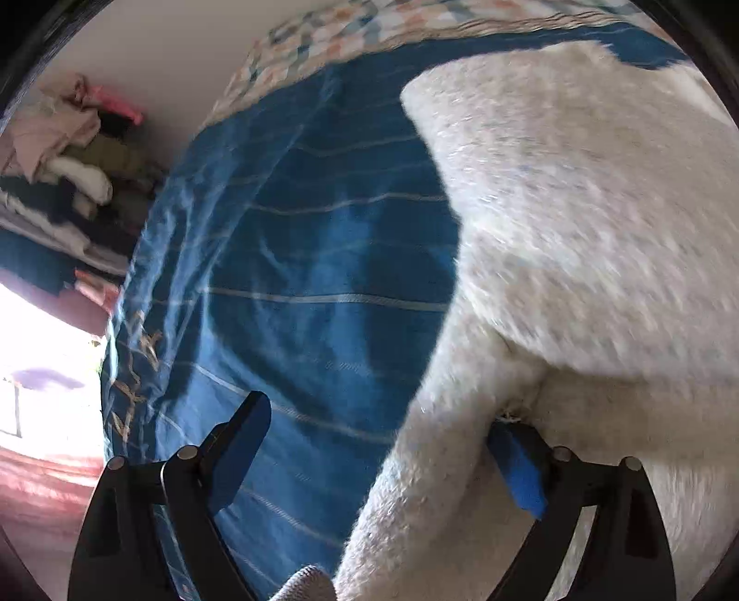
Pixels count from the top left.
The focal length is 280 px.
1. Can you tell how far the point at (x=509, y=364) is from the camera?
around 3.4 in
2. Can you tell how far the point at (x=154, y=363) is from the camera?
around 9.0 in
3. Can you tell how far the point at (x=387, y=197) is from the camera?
around 5.9 in
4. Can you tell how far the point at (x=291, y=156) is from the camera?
around 8.0 in
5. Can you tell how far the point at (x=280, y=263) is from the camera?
around 6.7 in
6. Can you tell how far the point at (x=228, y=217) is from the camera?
around 8.6 in
